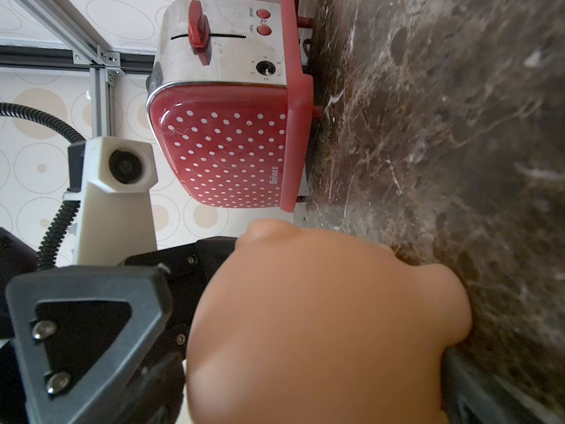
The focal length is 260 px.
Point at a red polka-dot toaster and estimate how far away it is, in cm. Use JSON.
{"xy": [229, 84], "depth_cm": 26.4}
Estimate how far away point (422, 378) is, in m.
0.089
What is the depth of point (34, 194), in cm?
57.2
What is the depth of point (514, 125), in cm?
7.6
